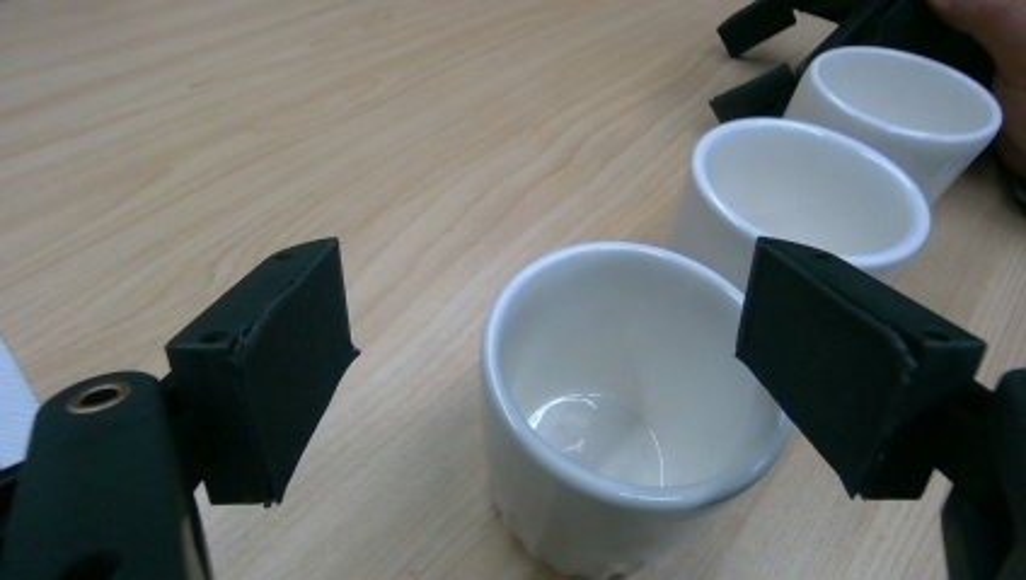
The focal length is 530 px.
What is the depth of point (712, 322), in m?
0.127
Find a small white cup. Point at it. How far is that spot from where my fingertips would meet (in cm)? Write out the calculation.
Where the fingertips would meet: at (536, 267), depth ~ 10.8 cm
Small white cup: at (877, 93), depth ~ 21.4 cm
Ahead = object depth - fingertip depth = 21.4 - 10.8 = 10.6 cm
Right of the fingertips ~ 14.5 cm
Down from the fingertips ~ -7.7 cm
Distance = sqrt(ahead**2 + right**2 + down**2) = sqrt(10.6**2 + 14.5**2 + (-7.7)**2) = 19.5 cm
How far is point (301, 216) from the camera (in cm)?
22.8
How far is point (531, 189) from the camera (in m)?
0.246
